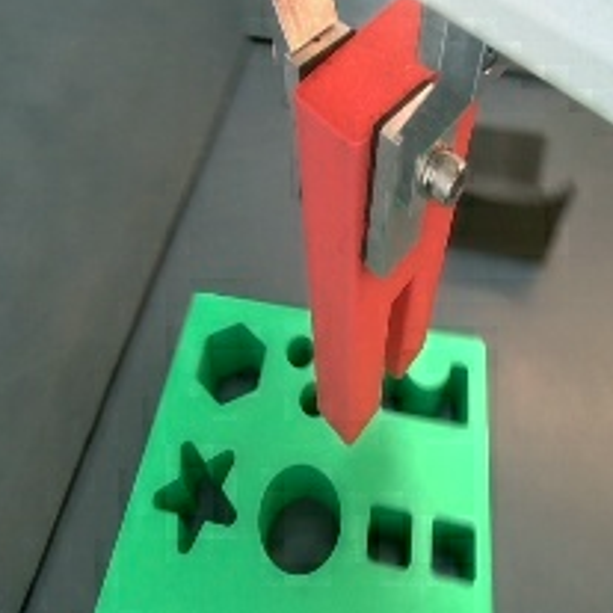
(1) Estimate the camera's range to the spot at (22, 87). Answer in mm.
Solution: 377
(2) Need depth of the spot at (22, 164) from the camera. Answer in mm.
Solution: 369
(3) How far away does the spot at (362, 69) sit from the point where this was shot? Answer in mm.
Solution: 127
